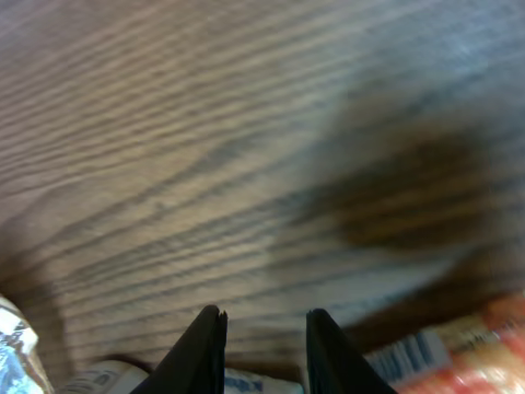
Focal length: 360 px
<question>Should you shift left or right to be lined up with the packet near (500, 351)?</question>
<answer>Right</answer>
